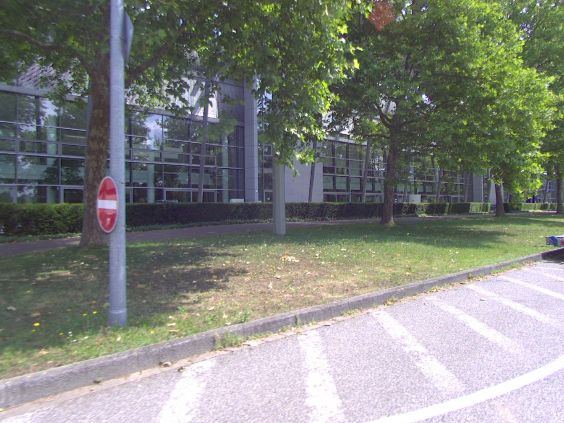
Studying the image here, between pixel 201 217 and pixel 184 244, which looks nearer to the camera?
pixel 184 244

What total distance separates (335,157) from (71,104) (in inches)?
1372

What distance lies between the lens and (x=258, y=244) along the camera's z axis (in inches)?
484

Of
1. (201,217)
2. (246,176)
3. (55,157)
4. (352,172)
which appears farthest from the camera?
(352,172)

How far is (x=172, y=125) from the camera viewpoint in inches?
1443

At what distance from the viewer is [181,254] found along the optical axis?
10350mm

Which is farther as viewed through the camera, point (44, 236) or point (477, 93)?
point (44, 236)

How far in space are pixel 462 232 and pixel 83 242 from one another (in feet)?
45.5

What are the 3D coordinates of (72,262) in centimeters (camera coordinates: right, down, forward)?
(-461, 109, 910)

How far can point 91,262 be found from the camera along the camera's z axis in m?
9.14

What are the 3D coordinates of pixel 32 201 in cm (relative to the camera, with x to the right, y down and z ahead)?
(-2436, -96, 4006)

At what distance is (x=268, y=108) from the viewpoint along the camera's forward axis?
8224mm

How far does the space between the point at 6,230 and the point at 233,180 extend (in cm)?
2537

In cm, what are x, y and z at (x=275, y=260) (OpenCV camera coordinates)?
(-16, 107, 942)

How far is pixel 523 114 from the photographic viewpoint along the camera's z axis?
44.2 ft

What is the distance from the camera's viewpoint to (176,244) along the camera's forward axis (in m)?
12.7

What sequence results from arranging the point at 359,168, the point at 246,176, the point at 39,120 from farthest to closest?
1. the point at 359,168
2. the point at 246,176
3. the point at 39,120

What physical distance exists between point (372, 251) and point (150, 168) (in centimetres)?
2839

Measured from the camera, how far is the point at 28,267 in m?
8.61

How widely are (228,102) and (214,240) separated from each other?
7078 millimetres

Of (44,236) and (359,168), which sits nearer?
(44,236)

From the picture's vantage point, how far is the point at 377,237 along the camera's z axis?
13830 mm

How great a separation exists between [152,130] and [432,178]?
42862 millimetres
